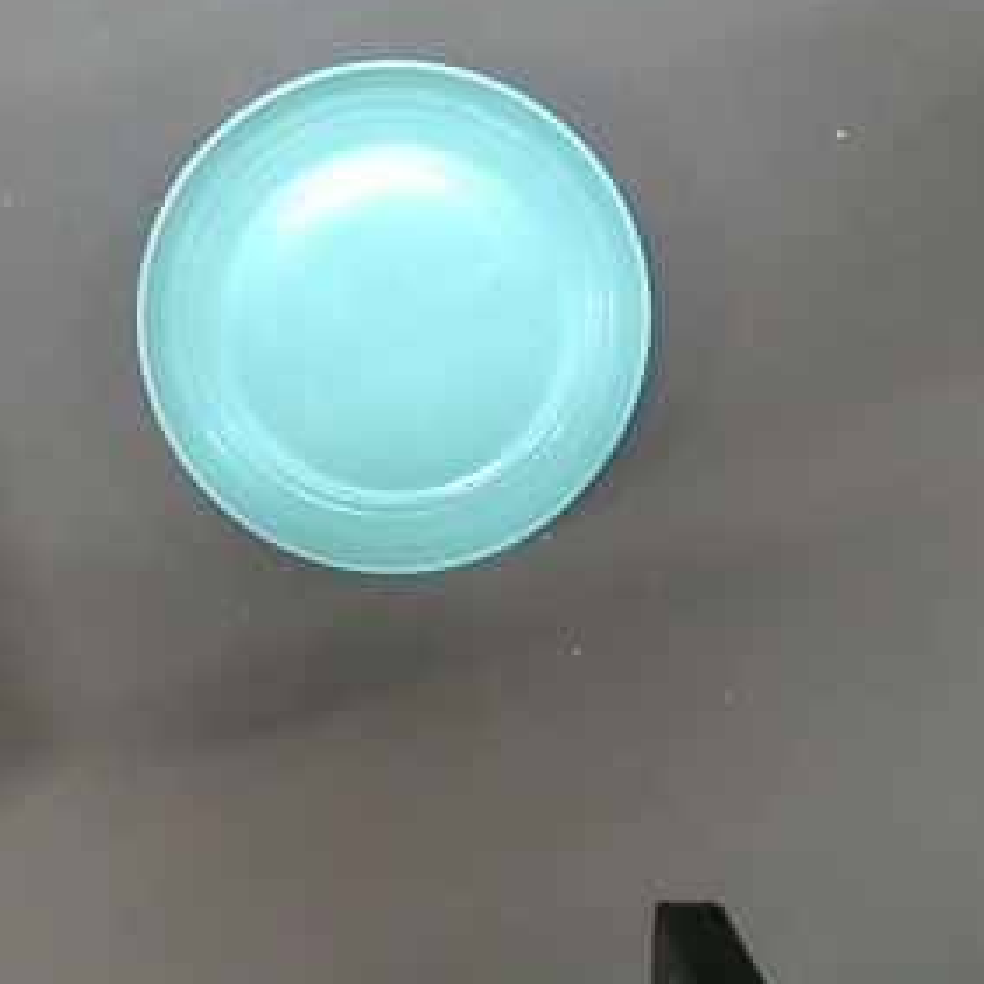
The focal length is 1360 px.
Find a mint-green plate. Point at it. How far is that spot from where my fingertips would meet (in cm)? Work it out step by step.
Where the fingertips would meet: at (258, 930), depth ≈ 16.4 cm
Mint-green plate: at (400, 316), depth ≈ 54.3 cm
Forward = object depth - fingertip depth = 54.3 - 16.4 = 37.9 cm
Right of the fingertips ≈ 3.3 cm
Down from the fingertips ≈ -10.2 cm
Distance = sqrt(forward^2 + right^2 + down^2) = sqrt(37.9^2 + 3.3^2 + (-10.2)^2) = 39.4 cm
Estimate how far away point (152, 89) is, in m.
0.538
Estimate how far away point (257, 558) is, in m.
0.568
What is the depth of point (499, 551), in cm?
54.0
